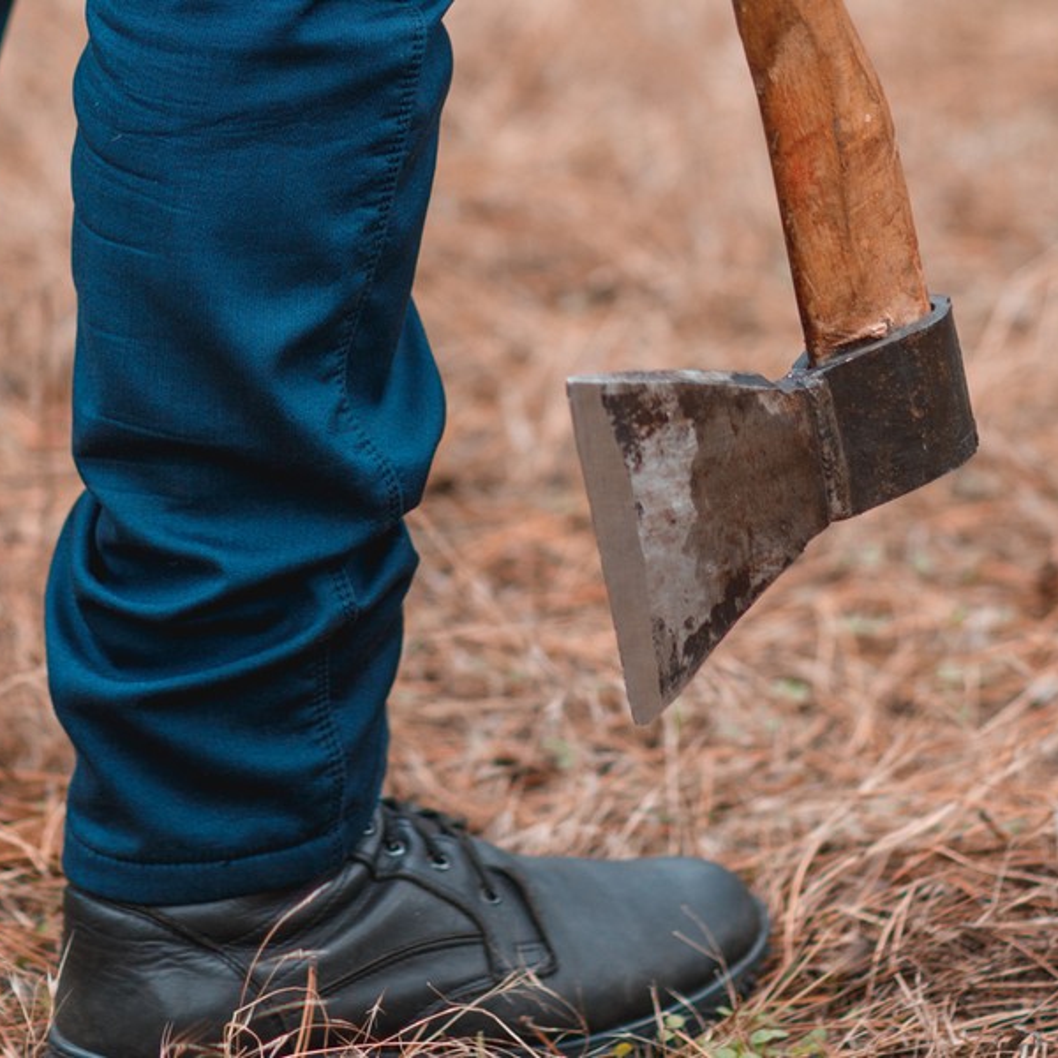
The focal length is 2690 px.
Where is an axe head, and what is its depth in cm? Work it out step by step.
Pixel: (752, 480)
Opposite edges: (607, 579), (954, 341)
Size in the image = sqrt((954 - 607)^2 + (579 - 341)^2) = 421 px
True size ≈ 16.4 cm
Depth = focal length * true size / size in the image = 2690 * 16.4 / 421 = 104.8 cm
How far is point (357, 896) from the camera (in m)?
1.129
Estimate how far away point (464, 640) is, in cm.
155.8
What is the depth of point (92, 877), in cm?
110.6
